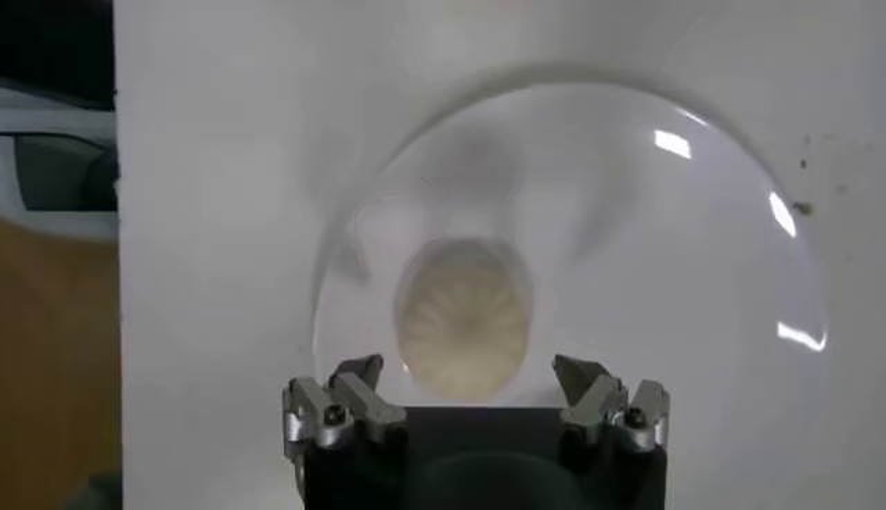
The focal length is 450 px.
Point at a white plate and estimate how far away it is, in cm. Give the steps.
Location: (641, 215)
Opposite edges: (368, 193), (824, 360)
Span in pixels = √((824 − 368)² + (360 − 193)²) = 486 px
Real span ≈ 30.4 cm
Depth = focal length × real span / span in pixels = 450 × 30.4 / 486 = 28.1 cm
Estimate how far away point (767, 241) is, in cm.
27.2
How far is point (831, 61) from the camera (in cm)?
29.2
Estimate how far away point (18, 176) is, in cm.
74.4
